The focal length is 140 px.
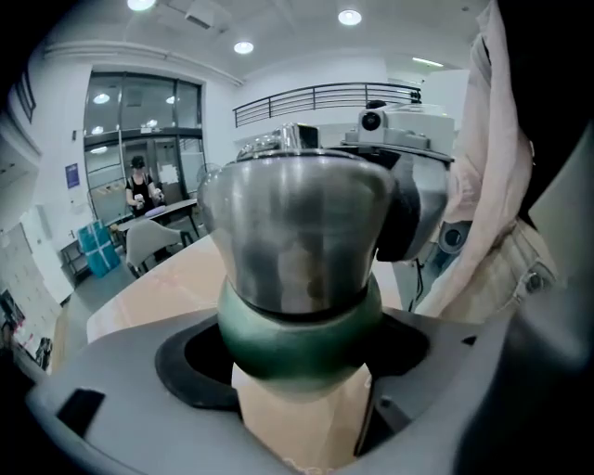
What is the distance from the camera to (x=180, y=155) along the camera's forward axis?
10.250ft

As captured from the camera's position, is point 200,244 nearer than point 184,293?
No

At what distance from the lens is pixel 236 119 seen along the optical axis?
13.793ft

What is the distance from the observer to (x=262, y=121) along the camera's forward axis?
13.046ft

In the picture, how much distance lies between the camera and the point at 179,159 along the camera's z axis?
3132mm

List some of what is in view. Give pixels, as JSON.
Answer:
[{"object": "steel lid", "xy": [297, 233]}]

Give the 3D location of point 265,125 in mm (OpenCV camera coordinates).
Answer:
(-1109, -3845, 3994)

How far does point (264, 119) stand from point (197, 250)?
5.463 m

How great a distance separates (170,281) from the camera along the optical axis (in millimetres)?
307

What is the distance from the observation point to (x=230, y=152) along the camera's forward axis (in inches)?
177.86

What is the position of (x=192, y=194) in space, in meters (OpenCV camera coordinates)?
(-3.366, -1.377, 3.744)

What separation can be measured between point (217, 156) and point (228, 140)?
0.861m

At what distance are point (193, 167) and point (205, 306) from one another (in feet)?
17.298

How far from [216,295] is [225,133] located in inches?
236.81

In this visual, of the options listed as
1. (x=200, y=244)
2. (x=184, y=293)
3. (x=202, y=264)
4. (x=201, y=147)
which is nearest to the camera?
(x=184, y=293)

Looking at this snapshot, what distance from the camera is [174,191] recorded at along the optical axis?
3.215m

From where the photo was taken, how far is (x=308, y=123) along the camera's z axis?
3643mm

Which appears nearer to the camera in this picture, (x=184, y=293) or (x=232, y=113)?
(x=184, y=293)
